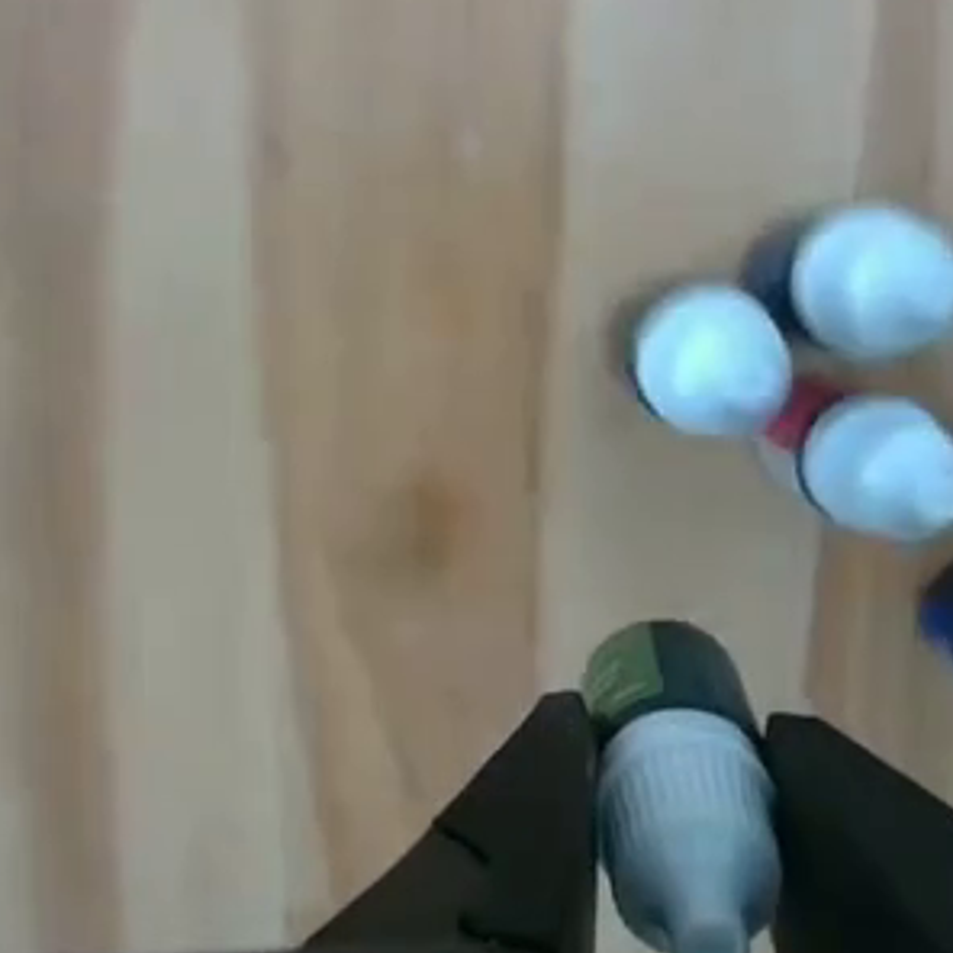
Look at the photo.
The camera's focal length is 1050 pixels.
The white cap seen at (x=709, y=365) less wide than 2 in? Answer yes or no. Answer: yes
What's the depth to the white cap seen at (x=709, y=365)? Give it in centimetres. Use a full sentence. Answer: From the viewpoint of this photo, the white cap seen at (x=709, y=365) is 11.9 cm away.
